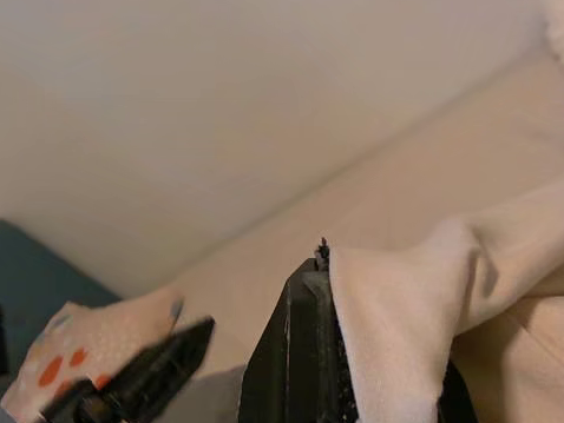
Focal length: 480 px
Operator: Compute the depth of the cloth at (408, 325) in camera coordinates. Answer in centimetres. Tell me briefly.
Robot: The depth of the cloth at (408, 325) is 7 centimetres.
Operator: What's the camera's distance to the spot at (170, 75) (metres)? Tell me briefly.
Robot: The z-distance from the camera to the spot at (170, 75) is 0.89 metres.
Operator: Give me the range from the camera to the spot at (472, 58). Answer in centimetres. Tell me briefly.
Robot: The spot at (472, 58) appears at a camera distance of 85 centimetres.
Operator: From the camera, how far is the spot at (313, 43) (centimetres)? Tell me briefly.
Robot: The spot at (313, 43) lies at roughly 84 centimetres from the camera.
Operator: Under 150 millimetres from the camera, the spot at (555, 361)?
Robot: yes
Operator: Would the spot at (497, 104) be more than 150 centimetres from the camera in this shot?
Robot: no
